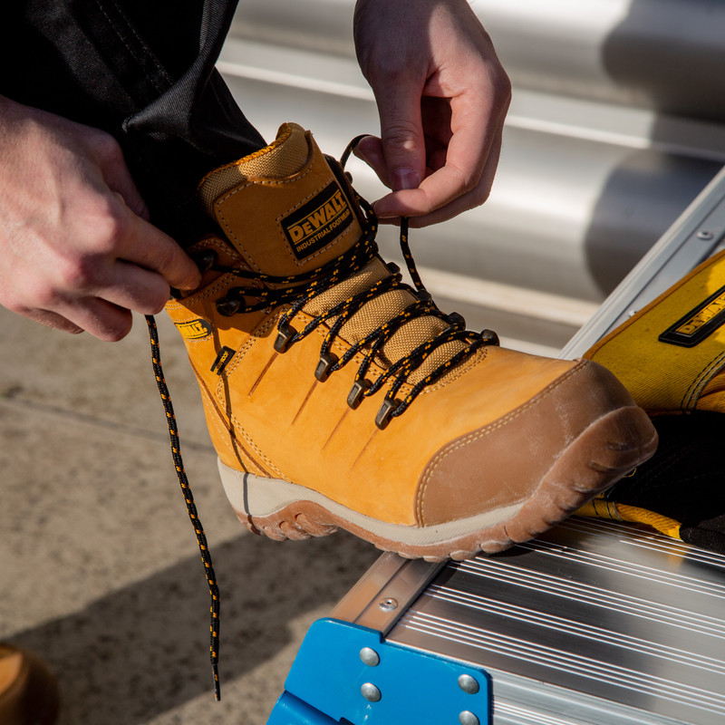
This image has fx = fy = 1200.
The distance between the lens and the rubber outsole is 72.6 cm.
The tan leather boot near (377, 381) lies at roughly 76.9 cm from the camera.
Checking the spot at (479, 517) against the white midsole, the one with less depth is the spot at (479, 517).
Out of the spot at (70, 193) and the boot tongue near (309, 236), closest to the camera is the spot at (70, 193).
The camera depth at the spot at (695, 446) is 75.9 cm.
